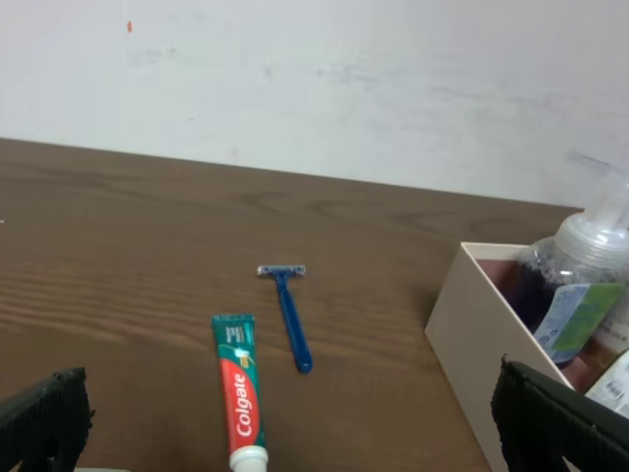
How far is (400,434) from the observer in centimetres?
28.3

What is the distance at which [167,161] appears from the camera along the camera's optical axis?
589 mm

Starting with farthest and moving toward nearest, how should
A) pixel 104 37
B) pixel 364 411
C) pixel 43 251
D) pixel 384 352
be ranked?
pixel 104 37
pixel 43 251
pixel 384 352
pixel 364 411

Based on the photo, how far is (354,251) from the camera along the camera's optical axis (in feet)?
1.531

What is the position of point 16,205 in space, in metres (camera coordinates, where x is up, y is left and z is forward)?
(0.034, 0.325, 0.438)

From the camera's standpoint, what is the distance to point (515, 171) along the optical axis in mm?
638

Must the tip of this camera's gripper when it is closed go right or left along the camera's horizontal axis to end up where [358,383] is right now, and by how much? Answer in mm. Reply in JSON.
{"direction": "right", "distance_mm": 39}

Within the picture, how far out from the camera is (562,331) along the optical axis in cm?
32.3

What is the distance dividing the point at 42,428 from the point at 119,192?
0.468 metres

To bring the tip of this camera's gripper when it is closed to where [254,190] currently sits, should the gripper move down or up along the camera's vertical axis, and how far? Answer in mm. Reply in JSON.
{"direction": "up", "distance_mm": 93}

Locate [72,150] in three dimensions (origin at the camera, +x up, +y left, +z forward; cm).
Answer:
(12.1, 34.2, 57.5)

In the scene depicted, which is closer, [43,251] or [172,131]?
[43,251]

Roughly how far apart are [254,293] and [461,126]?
39.0 cm

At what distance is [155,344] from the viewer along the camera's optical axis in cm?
31.1

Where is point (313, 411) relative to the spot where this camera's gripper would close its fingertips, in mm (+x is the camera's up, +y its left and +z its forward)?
(-84, -7, 192)

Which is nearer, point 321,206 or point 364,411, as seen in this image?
point 364,411

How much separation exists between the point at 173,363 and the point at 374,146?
0.421 meters

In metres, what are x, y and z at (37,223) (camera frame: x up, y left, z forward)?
(0.013, 0.285, 0.416)

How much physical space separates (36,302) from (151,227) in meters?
0.143

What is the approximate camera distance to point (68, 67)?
1.732ft

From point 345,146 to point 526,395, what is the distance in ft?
1.804

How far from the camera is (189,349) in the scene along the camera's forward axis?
31.3 centimetres

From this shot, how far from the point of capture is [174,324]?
13.04 inches

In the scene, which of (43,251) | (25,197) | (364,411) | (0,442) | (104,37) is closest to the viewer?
(0,442)

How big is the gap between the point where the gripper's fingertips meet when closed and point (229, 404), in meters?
0.185

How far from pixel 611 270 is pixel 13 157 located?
2.132 ft

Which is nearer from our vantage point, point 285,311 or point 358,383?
point 358,383
